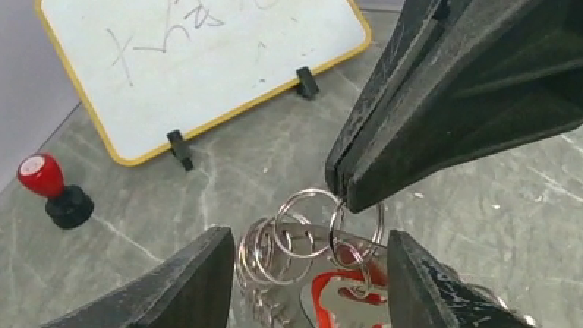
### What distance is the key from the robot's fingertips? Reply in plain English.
Right now, the key is 2.7 cm from the gripper tips.

